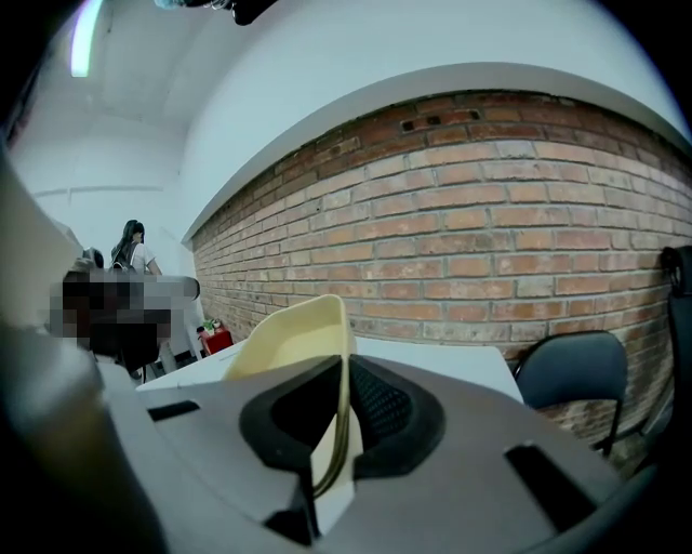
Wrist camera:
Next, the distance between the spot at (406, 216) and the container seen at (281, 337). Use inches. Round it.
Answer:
Approx. 15 in.
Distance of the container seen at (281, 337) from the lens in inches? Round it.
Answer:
Approx. 7 in.
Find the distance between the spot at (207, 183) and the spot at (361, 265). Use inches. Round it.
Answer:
Approx. 42 in.
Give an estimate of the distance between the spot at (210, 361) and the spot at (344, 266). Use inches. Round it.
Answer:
Approx. 20 in.
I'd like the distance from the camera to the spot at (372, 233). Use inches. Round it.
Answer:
Approx. 18 in.
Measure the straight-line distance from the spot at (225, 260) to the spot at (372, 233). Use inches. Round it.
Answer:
Approx. 41 in.
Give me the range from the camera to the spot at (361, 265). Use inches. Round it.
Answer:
Approx. 19 in.
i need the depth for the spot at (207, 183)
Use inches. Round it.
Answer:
Approx. 29 in.
